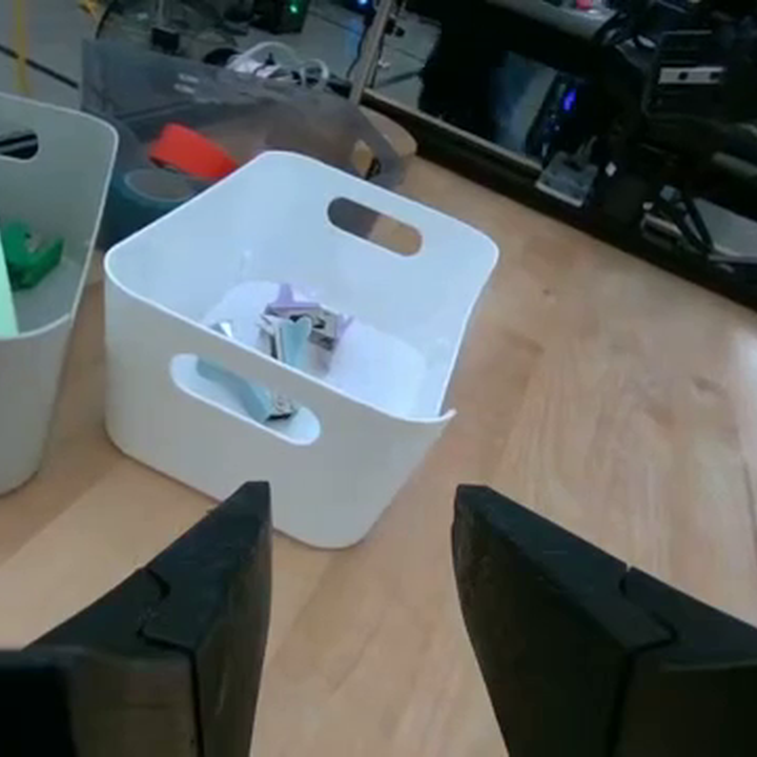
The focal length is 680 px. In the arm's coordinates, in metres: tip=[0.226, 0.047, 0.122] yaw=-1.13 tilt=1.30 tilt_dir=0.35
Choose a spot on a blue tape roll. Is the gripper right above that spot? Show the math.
Blue tape roll: at (148, 190)
Where the gripper would land: below the image
Error right in the image ≈ -0.075 m
Error up in the image ≈ 0.335 m
Image right, in the arm's axes = (cos(yaw), sin(yaw)) = (cos(-1.13), sin(-1.13)) = (0.427, -0.904)
Image up, in the arm's axes = (-sin(yaw), cos(yaw)) = (0.904, 0.427)
Move = error right * image right + error up * image up = -0.075 * (0.427, -0.904) + 0.335 * (0.904, 0.427) = (0.271, 0.211) m
Goal = tip + move = (0.226, 0.047) + (0.271, 0.211) = (0.497, 0.258) m
Distance to move = sqrt(0.271^2 + 0.211^2) = 0.343 m
Lined up (within 0.02 m)? 0.343 >= 0.02, so no
